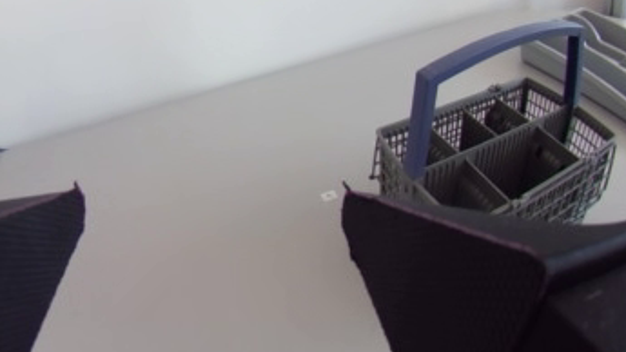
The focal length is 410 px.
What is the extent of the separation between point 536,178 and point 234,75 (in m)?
0.591

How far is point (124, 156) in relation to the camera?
2.006ft

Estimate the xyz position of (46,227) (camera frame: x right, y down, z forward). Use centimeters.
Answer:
(-5.6, 1.4, 7.5)

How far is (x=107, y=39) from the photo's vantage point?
63.9 cm

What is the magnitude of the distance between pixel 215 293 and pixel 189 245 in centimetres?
8.0

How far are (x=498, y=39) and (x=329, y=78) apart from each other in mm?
477

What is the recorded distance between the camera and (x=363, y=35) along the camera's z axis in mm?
847

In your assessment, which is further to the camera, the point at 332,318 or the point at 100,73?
the point at 100,73

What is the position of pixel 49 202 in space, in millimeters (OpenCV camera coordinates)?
(-56, 8, 77)

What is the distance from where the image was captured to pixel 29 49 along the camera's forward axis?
58.7 cm

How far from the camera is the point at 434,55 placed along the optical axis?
0.778m

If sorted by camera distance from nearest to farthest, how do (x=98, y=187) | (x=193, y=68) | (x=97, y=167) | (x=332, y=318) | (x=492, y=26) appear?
1. (x=332, y=318)
2. (x=98, y=187)
3. (x=97, y=167)
4. (x=193, y=68)
5. (x=492, y=26)

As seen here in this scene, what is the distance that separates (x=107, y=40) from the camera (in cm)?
64.1

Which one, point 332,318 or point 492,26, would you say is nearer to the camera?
point 332,318

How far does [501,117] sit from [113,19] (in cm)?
63.3

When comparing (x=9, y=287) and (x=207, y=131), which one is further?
(x=207, y=131)

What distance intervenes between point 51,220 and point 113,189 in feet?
1.715

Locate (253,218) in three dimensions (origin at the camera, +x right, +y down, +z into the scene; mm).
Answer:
(-70, 51, 487)

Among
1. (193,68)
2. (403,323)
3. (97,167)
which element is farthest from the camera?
(193,68)

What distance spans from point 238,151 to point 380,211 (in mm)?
521

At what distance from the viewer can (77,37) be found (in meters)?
0.612

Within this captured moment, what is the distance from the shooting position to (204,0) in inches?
26.46

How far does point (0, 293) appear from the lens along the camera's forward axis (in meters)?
0.058
